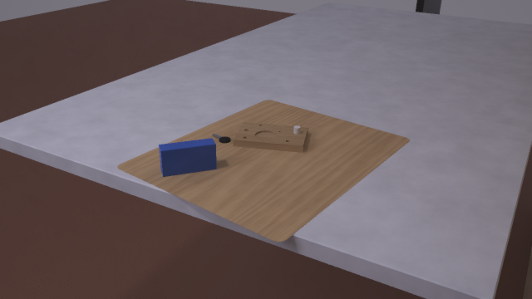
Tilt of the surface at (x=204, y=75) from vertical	90°
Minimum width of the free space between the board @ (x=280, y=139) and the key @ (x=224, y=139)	0.01 metres
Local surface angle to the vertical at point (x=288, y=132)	90°
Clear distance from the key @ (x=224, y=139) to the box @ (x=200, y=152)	0.08 metres
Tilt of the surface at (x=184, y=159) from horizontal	90°
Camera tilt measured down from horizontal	26°
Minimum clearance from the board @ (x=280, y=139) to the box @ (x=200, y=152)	0.07 metres
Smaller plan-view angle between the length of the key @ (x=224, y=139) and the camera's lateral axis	36°
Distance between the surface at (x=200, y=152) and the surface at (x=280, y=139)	0.17 metres
